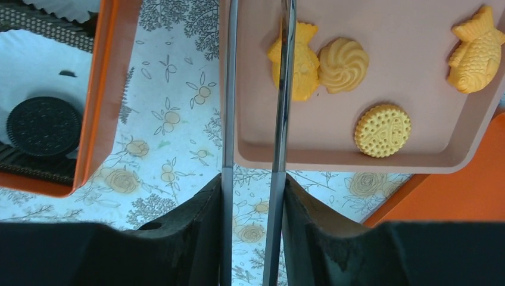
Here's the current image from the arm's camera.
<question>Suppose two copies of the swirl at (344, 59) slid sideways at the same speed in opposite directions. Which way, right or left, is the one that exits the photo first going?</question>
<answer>Right</answer>
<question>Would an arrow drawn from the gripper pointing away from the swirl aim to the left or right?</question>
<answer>Left</answer>
